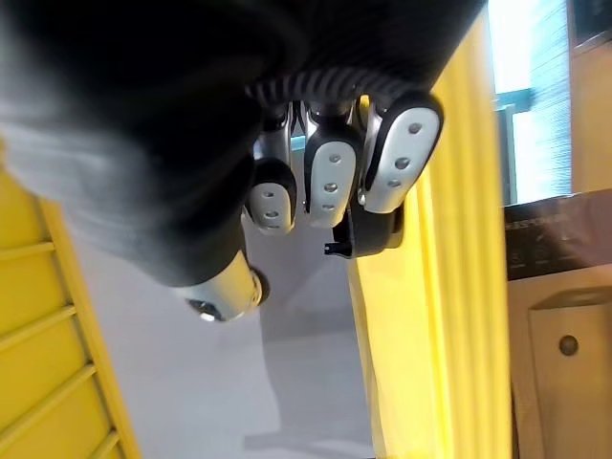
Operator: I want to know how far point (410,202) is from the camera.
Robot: 304 millimetres
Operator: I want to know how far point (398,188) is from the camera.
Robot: 111 millimetres
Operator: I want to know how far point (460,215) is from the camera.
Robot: 278 millimetres
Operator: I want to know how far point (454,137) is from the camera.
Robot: 268 millimetres
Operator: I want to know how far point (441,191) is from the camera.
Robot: 274 millimetres
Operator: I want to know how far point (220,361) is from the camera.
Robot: 1010 millimetres
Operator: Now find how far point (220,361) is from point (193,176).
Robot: 1075 millimetres
